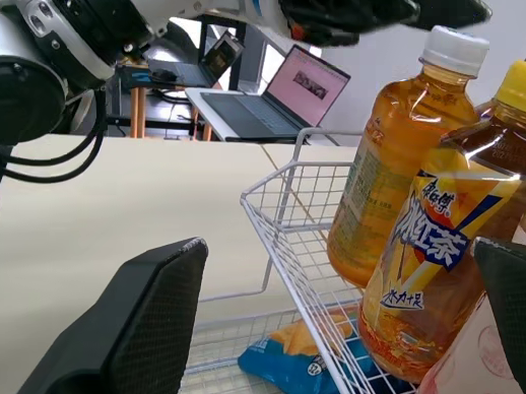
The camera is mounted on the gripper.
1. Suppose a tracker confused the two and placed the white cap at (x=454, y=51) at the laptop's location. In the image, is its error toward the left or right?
left
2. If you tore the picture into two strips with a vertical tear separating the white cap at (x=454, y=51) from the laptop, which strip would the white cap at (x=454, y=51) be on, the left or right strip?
right
